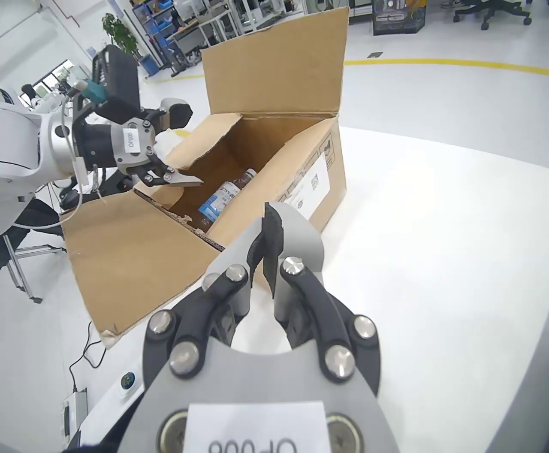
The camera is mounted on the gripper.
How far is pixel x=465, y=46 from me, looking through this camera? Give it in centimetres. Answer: Around 142 centimetres.
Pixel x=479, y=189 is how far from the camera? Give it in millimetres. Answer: Around 295 millimetres.
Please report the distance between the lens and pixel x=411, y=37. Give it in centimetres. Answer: Around 176 centimetres.
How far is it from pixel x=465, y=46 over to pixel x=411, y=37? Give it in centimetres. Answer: Around 53 centimetres.
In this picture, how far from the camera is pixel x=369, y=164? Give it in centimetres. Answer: Around 41 centimetres.
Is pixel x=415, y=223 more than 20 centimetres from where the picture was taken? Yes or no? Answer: Yes.
